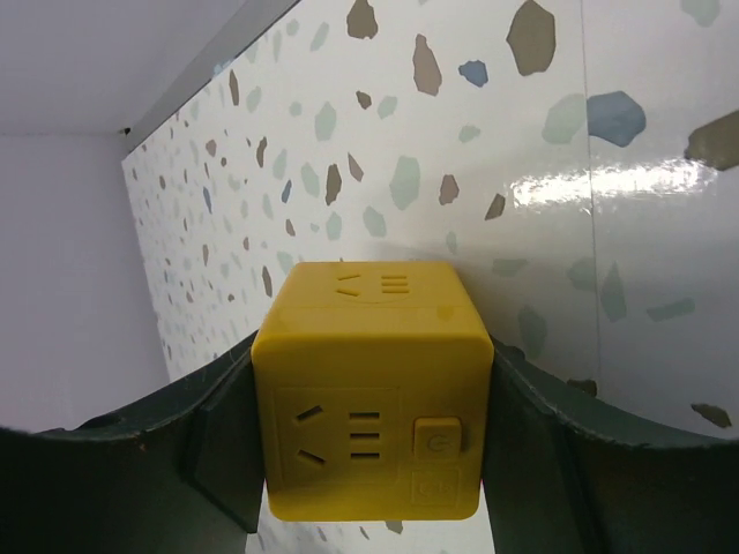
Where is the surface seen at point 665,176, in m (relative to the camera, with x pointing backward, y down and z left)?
(-0.104, -0.025, -0.067)

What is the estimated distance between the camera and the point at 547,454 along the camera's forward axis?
2.99 inches

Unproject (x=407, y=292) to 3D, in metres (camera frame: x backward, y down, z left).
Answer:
(-0.130, 0.002, -0.008)

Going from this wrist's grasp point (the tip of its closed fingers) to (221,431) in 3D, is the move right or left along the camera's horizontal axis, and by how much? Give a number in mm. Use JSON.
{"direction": "left", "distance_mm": 31}

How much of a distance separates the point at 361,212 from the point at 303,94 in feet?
0.22

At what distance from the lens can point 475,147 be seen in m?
0.14

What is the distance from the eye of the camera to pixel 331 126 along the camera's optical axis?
201 mm

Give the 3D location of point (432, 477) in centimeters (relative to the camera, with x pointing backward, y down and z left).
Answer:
(-11.8, 5.0, -1.4)

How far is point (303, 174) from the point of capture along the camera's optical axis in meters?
0.23

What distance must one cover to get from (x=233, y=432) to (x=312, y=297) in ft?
0.14

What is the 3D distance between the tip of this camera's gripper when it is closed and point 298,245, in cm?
11.5

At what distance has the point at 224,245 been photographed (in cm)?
33.8

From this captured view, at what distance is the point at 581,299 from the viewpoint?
0.13 meters

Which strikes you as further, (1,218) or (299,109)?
(1,218)

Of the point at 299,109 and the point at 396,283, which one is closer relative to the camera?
the point at 396,283

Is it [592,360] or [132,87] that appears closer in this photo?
[592,360]

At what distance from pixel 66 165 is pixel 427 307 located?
0.61 metres

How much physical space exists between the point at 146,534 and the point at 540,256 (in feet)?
0.38

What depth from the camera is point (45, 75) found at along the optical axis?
37.2cm

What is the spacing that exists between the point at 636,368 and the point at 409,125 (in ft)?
0.35

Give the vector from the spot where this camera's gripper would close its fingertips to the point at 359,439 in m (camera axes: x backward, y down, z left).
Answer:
(0.036, 0.021, 0.003)

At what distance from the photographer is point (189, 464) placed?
0.253ft

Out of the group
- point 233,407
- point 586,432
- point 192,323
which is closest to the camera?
point 586,432

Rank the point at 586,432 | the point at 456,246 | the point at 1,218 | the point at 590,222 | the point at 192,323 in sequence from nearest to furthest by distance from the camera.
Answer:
1. the point at 586,432
2. the point at 590,222
3. the point at 456,246
4. the point at 192,323
5. the point at 1,218

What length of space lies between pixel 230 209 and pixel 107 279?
38.4 centimetres

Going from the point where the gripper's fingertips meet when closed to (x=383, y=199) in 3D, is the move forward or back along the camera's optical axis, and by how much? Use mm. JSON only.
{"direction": "forward", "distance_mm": 35}

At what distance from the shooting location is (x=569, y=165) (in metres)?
0.12
